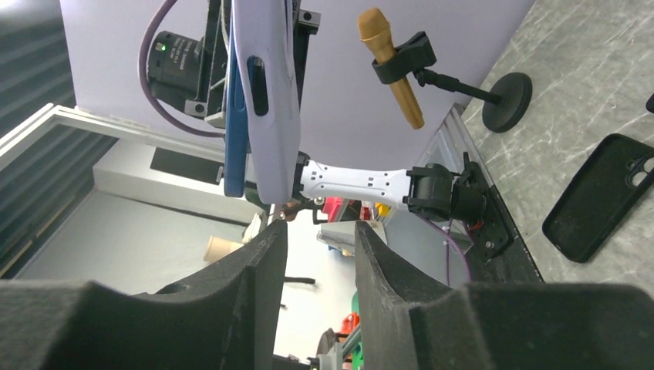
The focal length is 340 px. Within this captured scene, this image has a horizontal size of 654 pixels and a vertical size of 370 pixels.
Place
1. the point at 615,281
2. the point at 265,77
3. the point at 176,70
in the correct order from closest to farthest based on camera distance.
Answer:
the point at 265,77 → the point at 176,70 → the point at 615,281

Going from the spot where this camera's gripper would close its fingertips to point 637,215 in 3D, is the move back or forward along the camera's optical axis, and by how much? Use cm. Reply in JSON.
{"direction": "forward", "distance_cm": 20.5}

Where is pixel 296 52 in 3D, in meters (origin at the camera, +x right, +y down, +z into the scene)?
(-0.027, -0.097, 0.249)

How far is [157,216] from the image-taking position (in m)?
3.30

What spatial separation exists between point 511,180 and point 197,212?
3.38m

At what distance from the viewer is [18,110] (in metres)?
2.19

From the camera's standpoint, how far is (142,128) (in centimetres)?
83.2

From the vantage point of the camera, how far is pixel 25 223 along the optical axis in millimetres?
2565

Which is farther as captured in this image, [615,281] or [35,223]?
[35,223]

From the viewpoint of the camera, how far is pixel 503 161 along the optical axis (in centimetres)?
58.0

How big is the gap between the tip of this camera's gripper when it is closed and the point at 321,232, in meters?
0.84

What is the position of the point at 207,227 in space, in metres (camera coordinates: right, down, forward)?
(-1.276, 0.441, 3.381)

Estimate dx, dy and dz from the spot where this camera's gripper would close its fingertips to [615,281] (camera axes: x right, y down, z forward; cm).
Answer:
(31.2, 8.8, 21.0)

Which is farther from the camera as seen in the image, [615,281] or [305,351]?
[305,351]

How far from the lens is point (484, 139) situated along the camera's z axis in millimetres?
653

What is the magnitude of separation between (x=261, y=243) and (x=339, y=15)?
0.66m

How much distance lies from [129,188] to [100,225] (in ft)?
1.43

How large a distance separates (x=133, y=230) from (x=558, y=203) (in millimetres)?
3480

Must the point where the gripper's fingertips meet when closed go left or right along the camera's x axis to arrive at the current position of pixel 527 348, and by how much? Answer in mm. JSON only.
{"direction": "right", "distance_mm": 24}

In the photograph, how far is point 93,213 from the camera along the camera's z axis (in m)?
3.13

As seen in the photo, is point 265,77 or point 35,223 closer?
point 265,77

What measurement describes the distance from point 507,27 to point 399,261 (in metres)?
0.73

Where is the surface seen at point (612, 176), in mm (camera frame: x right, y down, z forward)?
(326, -9, 386)

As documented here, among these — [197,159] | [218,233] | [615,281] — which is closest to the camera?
[615,281]

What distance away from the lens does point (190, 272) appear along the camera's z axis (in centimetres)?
299.2

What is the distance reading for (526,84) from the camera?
1.832ft

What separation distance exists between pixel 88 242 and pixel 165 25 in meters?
3.01
